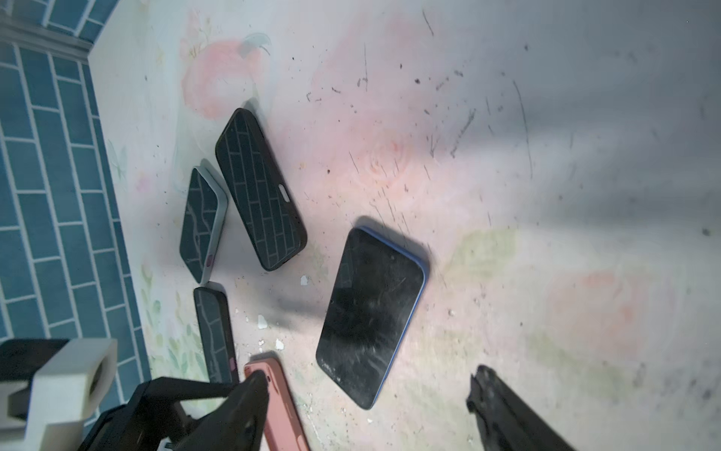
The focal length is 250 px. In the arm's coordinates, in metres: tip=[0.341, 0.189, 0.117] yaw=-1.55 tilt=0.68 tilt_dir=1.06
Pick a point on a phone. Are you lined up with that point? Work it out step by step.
Phone: pixel (370, 312)
Going straight down, the gripper lands at: (448, 293)
Offset right in the image ≈ -0.059 m
Offset up in the image ≈ -0.025 m
Image right, in the arm's axes = (cos(yaw), sin(yaw)) = (cos(-1.55), sin(-1.55)) = (0.021, -1.000)
Image up, in the arm's axes = (-sin(yaw), cos(yaw)) = (1.000, 0.021)
Move = offset right · image right + offset up · image up = -0.059 · (0.021, -1.000) + (-0.025) · (1.000, 0.021) = (-0.026, 0.058) m
Goal = tip + move = (0.341, 0.189) + (-0.026, 0.058) = (0.315, 0.247) m
Distance to move = √((-0.026)² + 0.058²) = 0.064 m
Lined up (within 0.02 m)? 0.064 ≥ 0.02, so no
